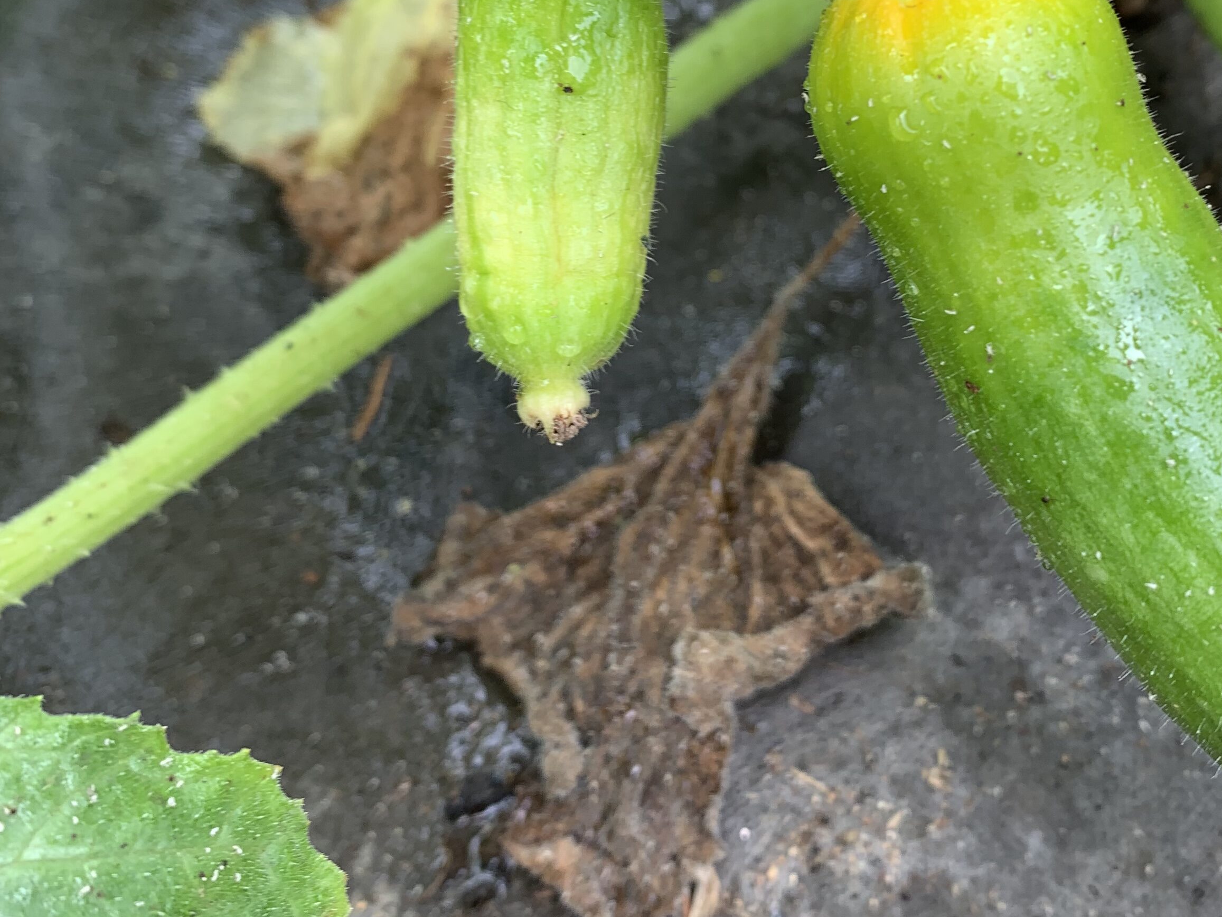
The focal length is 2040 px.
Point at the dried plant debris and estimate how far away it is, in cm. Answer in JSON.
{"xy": [650, 634], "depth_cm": 30.9}
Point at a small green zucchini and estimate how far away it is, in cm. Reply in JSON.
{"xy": [556, 39], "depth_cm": 23.6}
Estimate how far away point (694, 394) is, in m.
0.345
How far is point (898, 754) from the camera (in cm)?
29.8
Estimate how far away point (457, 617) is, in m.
0.320
